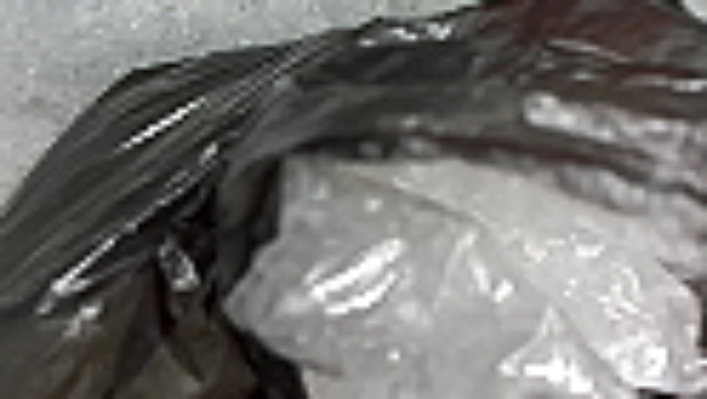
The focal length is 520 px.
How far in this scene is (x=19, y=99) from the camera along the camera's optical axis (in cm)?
23.2

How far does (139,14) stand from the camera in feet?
0.807

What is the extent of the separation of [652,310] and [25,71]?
0.866 feet

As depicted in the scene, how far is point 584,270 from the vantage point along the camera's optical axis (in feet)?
0.494

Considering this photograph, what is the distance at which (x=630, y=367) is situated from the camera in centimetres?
15.7

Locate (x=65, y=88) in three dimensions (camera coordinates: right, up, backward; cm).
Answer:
(-13.1, 5.1, -23.8)

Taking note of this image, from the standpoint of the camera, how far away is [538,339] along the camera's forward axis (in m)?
0.142

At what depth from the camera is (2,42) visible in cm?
22.6

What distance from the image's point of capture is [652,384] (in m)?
0.159

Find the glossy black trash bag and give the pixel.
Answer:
[105, 202]

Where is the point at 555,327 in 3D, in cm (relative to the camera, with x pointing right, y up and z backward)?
(5.6, -3.5, -14.4)

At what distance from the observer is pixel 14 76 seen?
23.0 cm

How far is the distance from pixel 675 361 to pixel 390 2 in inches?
9.42

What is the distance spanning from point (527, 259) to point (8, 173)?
0.224 m
